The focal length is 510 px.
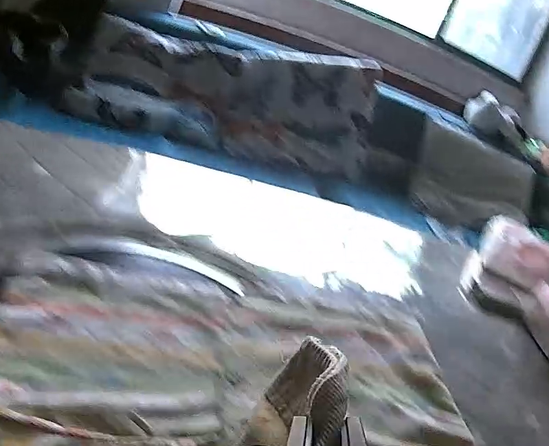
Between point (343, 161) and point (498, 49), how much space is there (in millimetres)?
1704

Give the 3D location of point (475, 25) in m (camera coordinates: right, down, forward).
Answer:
(1.201, -1.283, 2.857)

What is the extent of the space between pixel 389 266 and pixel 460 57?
275.1cm

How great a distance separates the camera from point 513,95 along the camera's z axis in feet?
9.70

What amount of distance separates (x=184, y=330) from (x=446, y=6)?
303.2 cm

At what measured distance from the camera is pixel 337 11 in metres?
2.67

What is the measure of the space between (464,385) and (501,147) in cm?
219.1

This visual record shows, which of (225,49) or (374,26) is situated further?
(374,26)

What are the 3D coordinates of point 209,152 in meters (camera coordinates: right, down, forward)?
(-0.226, -0.250, 1.771)

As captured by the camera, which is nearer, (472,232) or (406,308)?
(406,308)

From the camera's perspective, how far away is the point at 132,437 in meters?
0.25

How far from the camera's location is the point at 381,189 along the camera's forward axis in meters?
2.11

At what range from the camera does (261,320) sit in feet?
1.27

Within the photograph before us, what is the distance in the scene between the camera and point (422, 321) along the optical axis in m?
0.48

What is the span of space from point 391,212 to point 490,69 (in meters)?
1.70

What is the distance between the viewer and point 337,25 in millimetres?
2690

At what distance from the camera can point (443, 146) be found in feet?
7.00

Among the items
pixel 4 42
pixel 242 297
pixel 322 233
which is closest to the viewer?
pixel 242 297

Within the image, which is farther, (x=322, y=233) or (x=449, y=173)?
(x=449, y=173)

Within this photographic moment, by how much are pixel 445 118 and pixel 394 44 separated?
737 millimetres

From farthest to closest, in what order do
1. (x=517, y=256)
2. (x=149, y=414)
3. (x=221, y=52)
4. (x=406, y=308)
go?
(x=221, y=52) > (x=517, y=256) > (x=406, y=308) > (x=149, y=414)

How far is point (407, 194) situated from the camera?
215.2 cm

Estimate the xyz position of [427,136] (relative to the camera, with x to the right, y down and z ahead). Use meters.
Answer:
(0.652, -0.391, 2.141)
